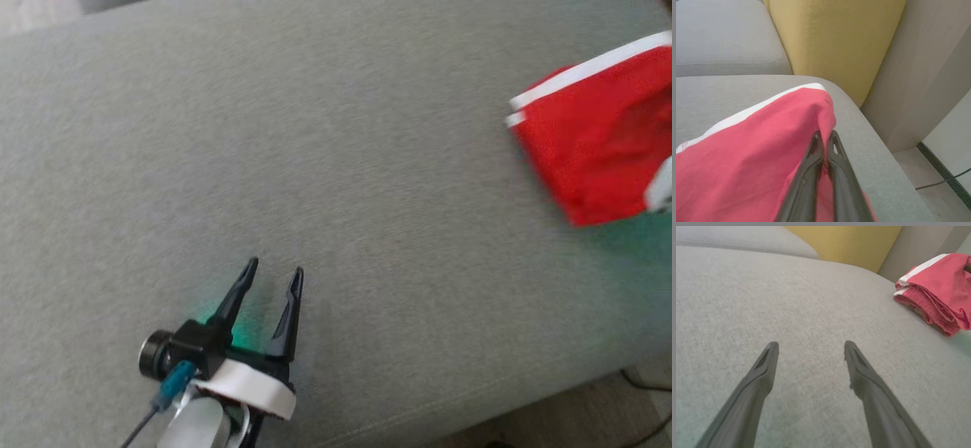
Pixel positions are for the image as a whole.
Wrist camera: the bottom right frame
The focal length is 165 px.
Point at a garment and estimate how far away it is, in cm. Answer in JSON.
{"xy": [945, 295], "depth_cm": 28.4}
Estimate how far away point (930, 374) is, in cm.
19.9
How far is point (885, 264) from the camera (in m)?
0.820
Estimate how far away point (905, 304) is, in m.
0.341
